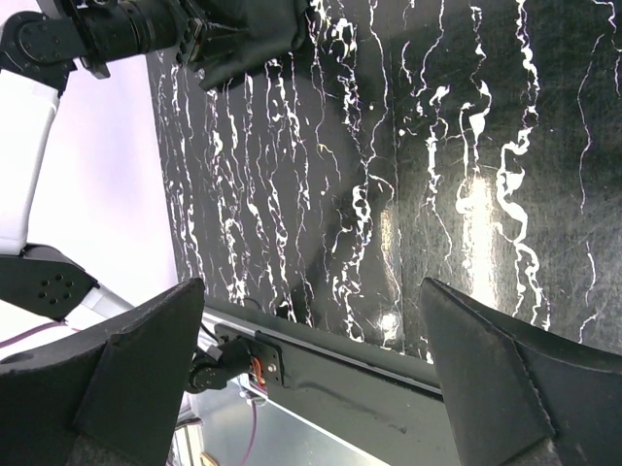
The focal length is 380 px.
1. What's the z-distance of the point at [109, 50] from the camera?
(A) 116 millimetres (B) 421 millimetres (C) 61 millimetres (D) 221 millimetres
B
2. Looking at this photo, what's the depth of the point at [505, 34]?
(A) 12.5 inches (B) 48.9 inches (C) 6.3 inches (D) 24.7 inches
A
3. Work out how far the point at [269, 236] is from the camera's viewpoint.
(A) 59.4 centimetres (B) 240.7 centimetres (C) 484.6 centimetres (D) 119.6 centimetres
A
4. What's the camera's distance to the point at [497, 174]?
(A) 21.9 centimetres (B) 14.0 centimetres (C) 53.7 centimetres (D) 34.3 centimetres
D
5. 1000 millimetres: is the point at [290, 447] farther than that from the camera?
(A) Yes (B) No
B
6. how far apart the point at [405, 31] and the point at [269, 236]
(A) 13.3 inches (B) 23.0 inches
A
